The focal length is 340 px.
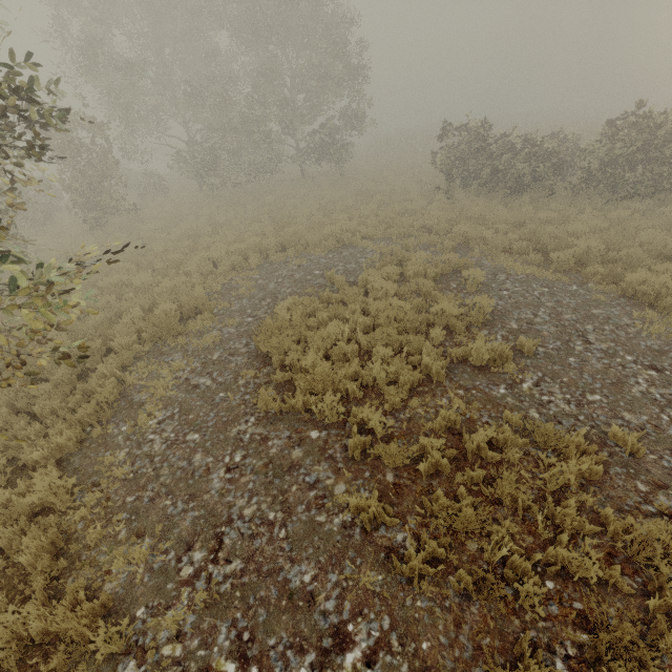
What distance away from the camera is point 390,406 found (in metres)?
5.98

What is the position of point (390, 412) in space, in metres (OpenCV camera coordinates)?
(0.97, 1.36, 6.02)

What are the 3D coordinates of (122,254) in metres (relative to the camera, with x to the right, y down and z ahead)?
(-9.09, -3.46, 14.29)

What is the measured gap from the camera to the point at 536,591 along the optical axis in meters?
3.34

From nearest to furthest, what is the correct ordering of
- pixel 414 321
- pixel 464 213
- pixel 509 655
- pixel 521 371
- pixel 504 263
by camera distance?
pixel 509 655, pixel 521 371, pixel 414 321, pixel 504 263, pixel 464 213

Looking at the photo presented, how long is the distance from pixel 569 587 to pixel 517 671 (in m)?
1.21

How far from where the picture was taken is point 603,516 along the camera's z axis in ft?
13.6

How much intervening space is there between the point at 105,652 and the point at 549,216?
51.3ft

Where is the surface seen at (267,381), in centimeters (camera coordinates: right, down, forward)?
(-144, 96, 705)

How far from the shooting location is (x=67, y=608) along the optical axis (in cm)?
377

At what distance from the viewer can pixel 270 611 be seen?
3.75m

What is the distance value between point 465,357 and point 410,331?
141 centimetres

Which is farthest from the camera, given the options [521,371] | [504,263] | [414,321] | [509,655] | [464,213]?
[464,213]

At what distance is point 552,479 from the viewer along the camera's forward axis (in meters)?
4.36

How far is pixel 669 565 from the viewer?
12.0 feet

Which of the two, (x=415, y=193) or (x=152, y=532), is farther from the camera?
(x=415, y=193)

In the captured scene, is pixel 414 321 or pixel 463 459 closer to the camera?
pixel 463 459

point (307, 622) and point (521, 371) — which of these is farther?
point (521, 371)

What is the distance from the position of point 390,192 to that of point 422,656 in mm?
19152

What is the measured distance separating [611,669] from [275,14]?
2615 centimetres

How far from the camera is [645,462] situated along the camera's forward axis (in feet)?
15.6
